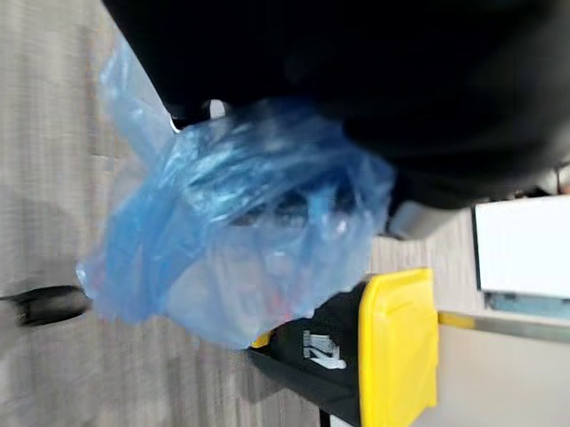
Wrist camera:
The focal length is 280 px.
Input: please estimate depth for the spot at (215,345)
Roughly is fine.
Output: ~31 in
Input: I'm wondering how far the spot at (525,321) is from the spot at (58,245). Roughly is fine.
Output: ~42 in
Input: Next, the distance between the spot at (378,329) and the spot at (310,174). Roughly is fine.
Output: ~22 in
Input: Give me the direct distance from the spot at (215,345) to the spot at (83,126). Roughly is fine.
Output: ~24 in
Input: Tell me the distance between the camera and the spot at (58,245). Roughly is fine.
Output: ~22 in
